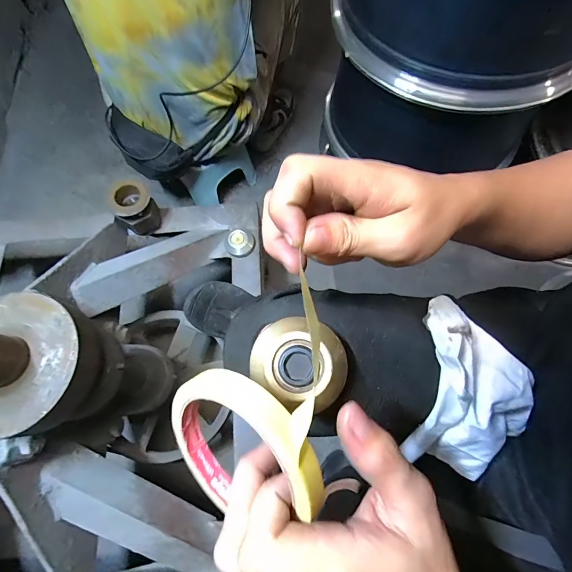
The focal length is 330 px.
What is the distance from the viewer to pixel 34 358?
1.116ft

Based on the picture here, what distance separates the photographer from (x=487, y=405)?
28.7cm

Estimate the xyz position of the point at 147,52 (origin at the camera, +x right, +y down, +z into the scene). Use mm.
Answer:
(-247, -417, 594)

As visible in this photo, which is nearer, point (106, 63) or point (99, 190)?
point (106, 63)

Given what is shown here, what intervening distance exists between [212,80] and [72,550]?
821mm

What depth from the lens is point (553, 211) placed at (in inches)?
10.75

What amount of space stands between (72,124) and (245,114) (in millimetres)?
812

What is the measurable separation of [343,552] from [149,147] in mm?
824

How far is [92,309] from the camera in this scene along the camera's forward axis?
0.570 meters

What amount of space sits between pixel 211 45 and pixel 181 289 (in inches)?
23.97

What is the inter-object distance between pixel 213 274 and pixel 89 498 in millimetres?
634

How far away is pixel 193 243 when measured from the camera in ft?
2.222

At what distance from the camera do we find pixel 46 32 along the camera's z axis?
1.273 m

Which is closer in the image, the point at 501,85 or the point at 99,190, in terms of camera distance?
the point at 501,85

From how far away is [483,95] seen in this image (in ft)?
1.742

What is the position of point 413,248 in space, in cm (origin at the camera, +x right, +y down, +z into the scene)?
(7.2, -2.1, 18.8)

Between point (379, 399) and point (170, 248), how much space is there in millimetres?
531

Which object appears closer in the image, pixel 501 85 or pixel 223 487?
pixel 223 487

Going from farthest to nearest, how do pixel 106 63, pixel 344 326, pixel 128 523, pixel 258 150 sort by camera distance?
pixel 258 150, pixel 106 63, pixel 128 523, pixel 344 326

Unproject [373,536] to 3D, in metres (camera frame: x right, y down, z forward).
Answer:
(0.039, 0.113, 0.150)

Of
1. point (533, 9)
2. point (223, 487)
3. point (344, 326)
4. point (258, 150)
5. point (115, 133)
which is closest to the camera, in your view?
point (223, 487)

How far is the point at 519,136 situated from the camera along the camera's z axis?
722 millimetres

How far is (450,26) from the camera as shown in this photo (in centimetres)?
45.7
